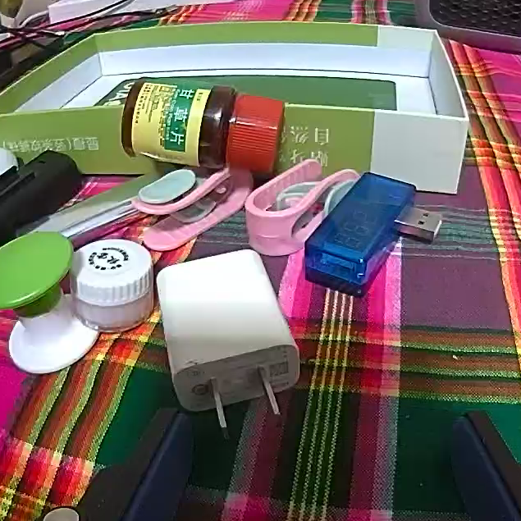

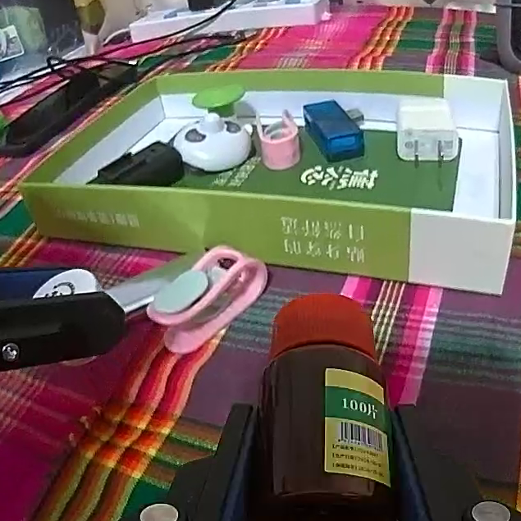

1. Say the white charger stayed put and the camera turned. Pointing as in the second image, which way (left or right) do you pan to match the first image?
right
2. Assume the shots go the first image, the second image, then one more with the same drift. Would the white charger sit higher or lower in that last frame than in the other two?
higher
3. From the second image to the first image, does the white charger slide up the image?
no
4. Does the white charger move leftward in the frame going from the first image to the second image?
no
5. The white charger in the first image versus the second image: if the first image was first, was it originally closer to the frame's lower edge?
yes
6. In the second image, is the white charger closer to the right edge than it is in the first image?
yes
